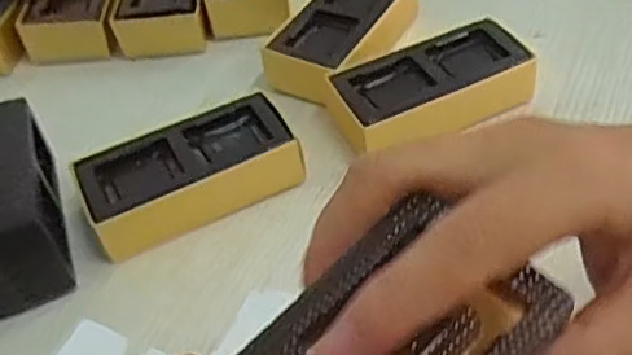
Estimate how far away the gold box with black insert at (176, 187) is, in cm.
41.0
